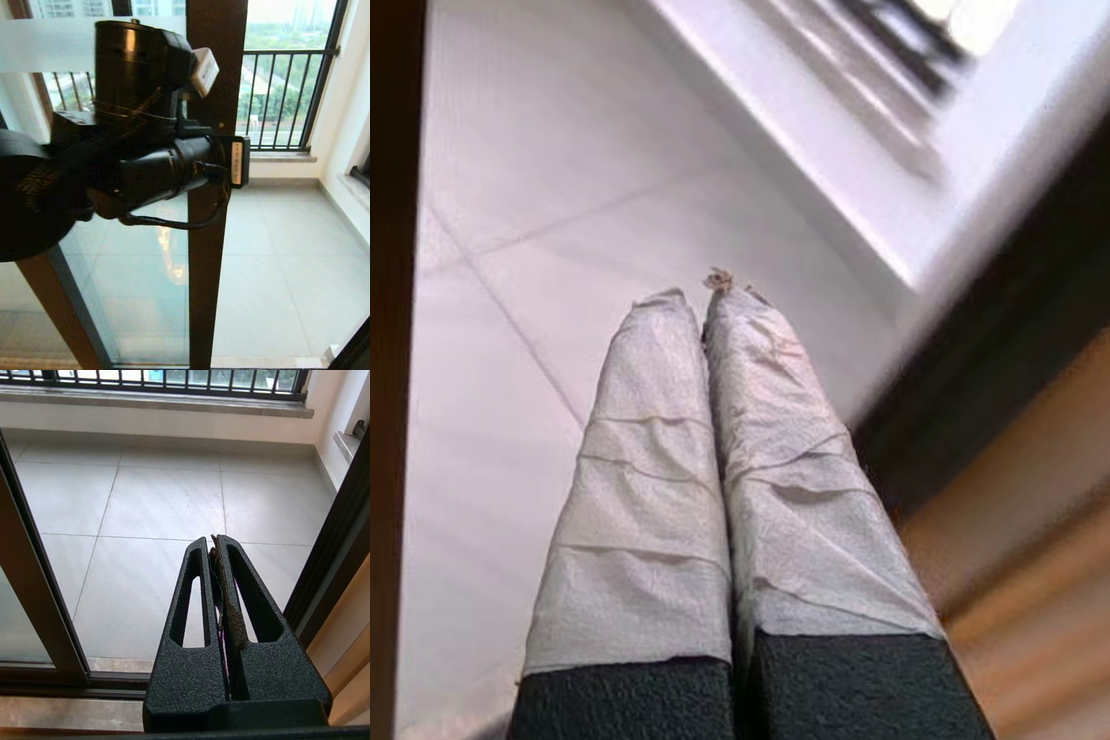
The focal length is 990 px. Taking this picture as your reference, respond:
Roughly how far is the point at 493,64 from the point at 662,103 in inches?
13.51

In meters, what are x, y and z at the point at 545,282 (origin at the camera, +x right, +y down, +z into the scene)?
(-0.339, -0.150, 1.680)

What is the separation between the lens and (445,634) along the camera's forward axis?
1324 millimetres

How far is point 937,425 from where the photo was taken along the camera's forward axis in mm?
967

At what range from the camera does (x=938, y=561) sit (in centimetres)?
109.3

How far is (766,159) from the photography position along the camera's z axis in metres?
1.96

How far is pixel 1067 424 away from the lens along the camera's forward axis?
2.874 ft

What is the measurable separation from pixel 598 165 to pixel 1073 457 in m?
1.20

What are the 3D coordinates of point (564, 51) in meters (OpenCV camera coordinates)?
(-0.356, -0.639, 1.963)

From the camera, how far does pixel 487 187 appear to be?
5.719ft

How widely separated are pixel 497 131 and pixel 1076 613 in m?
1.30

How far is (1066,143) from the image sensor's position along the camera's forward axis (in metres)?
0.75

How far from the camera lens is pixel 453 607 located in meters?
1.36

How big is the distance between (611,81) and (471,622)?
112.7 cm

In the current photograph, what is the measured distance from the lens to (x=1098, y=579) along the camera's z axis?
99.2 centimetres

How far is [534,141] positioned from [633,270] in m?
0.33

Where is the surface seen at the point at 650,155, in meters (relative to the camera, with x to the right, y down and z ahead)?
(-0.176, -0.412, 1.899)

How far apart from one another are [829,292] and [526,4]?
870mm
